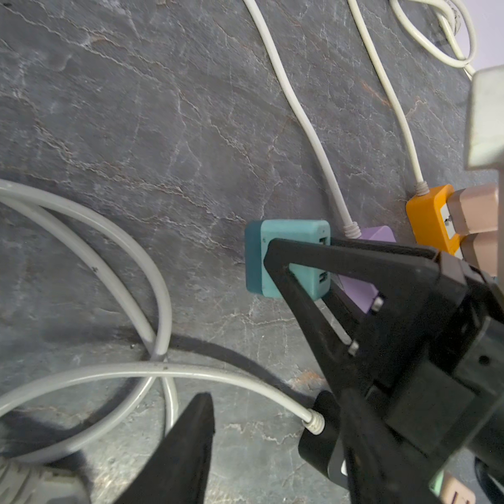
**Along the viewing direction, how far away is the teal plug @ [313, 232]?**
15.6 cm

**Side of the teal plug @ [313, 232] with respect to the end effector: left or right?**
Right

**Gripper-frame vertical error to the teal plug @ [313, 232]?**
2.5 cm up

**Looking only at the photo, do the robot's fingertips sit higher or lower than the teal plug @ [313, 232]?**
Lower

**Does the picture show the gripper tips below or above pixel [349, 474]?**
Above

